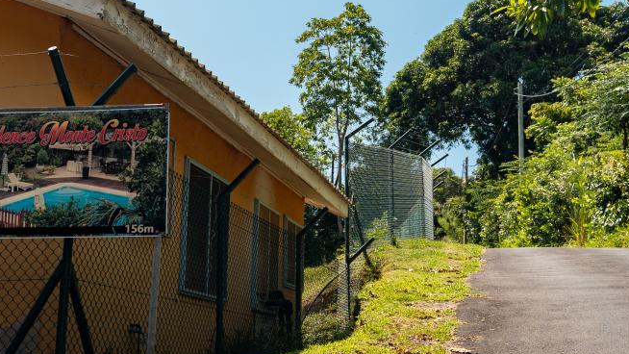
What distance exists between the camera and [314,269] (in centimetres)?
1476

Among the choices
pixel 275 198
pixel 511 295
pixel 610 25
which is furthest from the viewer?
pixel 610 25

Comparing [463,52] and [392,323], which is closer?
[392,323]

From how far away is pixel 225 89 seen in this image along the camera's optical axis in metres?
7.30

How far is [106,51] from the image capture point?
6.49 meters

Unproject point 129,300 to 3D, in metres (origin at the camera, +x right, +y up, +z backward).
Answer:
(-1.66, -1.11, -6.87)

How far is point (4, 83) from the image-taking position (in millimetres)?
6353

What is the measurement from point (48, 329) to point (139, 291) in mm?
1385

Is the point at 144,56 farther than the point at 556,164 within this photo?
No

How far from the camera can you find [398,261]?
12.3 m

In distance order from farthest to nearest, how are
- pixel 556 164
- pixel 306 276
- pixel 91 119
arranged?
pixel 556 164, pixel 306 276, pixel 91 119

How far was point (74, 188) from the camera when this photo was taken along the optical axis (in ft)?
16.0

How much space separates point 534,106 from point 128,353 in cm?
2137

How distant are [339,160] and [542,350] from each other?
23154mm

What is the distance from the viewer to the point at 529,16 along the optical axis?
6837 mm

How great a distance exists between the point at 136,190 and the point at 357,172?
1080 cm

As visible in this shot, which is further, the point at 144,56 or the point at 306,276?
the point at 306,276

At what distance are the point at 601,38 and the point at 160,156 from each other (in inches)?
1079

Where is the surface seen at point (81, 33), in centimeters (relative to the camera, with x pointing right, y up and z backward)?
(-195, 120, -634)

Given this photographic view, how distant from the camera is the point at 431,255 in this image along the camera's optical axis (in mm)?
12886

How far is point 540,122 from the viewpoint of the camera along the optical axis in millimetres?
24370

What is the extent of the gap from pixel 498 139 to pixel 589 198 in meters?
15.5

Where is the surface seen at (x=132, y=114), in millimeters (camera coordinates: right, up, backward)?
(-1179, 401, -4930)
